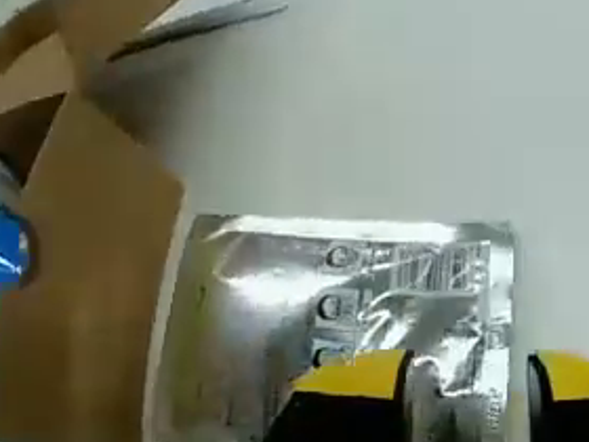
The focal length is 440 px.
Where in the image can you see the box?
(76,253)

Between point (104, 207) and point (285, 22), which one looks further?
point (285, 22)

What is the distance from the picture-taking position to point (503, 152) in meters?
0.18

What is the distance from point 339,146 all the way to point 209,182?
8.2 cm

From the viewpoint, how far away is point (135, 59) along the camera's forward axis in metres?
0.37

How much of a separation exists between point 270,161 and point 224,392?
0.398ft

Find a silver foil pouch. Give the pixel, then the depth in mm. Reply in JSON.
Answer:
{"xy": [318, 306], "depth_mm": 185}

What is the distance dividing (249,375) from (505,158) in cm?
15.0

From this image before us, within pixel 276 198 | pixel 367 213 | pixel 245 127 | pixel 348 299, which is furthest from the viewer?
pixel 245 127

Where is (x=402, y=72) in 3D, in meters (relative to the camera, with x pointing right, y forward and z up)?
(0.056, 0.225, 0.080)

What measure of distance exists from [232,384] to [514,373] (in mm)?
118

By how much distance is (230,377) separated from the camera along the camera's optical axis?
190mm

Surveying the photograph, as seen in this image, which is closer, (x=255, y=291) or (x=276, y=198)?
(x=255, y=291)

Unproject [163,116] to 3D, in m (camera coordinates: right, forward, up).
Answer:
(-0.098, 0.306, 0.069)

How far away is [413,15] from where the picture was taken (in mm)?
240

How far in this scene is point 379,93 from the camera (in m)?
0.23

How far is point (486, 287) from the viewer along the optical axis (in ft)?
0.51

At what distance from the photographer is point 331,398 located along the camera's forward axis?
0.09 m

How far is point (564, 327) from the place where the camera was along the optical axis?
5.62 inches
